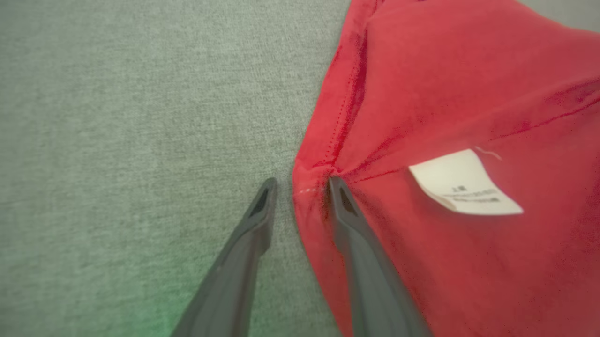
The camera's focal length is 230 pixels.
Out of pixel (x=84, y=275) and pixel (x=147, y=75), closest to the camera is pixel (x=84, y=275).
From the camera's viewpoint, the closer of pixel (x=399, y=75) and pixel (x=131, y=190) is pixel (x=131, y=190).
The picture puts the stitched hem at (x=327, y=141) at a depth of 11.2 centimeters.
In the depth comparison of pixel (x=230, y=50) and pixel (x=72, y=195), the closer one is pixel (x=72, y=195).
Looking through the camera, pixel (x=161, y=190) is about 9.4 centimeters away.
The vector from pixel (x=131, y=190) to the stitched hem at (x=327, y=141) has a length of 8.9 centimeters.
